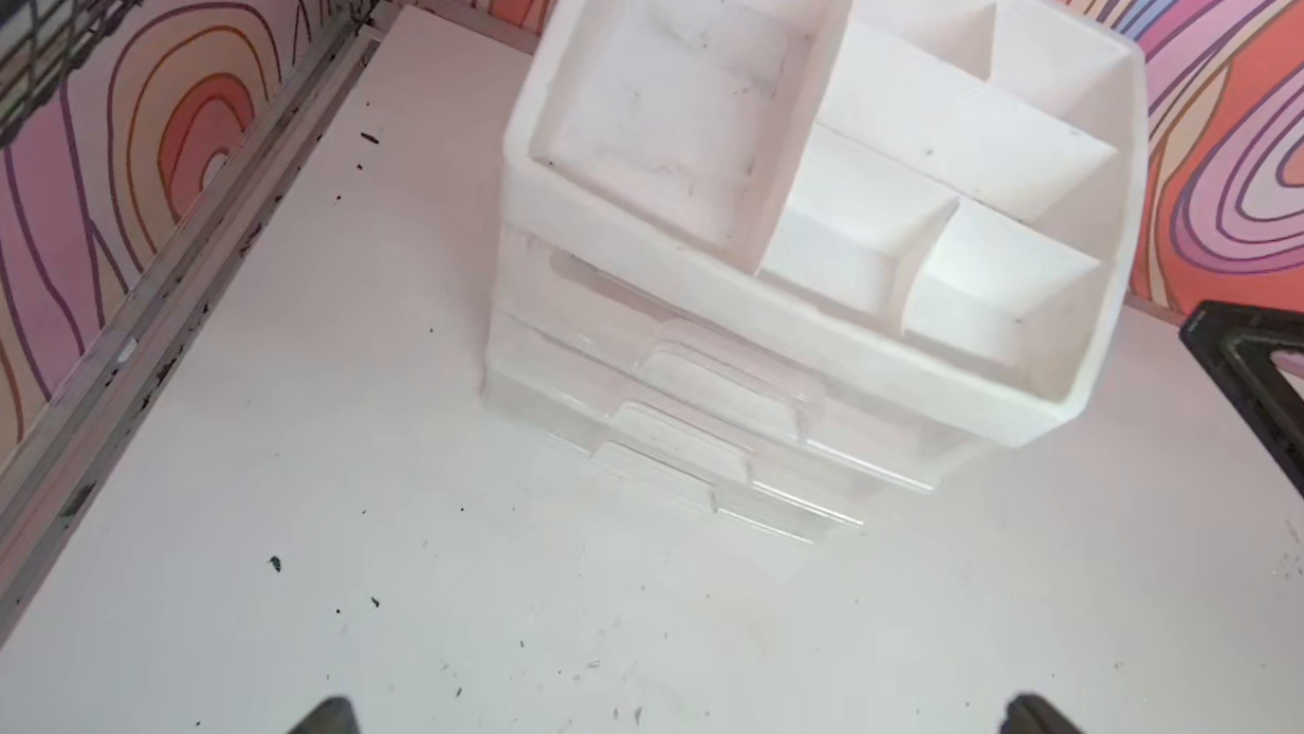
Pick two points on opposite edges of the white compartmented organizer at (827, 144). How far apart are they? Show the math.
Physical size: about 23.0 cm
Edge pixels: (528, 77), (1099, 363)
Apparent size = sqrt((1099 - 528)^2 + (363 - 77)^2) = 639 px
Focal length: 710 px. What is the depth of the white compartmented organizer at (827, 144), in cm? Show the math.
Distance from the camera = focal length * physical size / apparent size = 710 * 23.0 / 639 = 25.6 cm
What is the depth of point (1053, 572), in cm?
50.1
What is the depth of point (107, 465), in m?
0.374
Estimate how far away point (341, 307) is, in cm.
43.8
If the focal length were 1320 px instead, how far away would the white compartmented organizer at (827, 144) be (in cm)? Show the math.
Distance from the camera = focal length * physical size / apparent size = 1320 * 23.0 / 639 = 47.5 cm
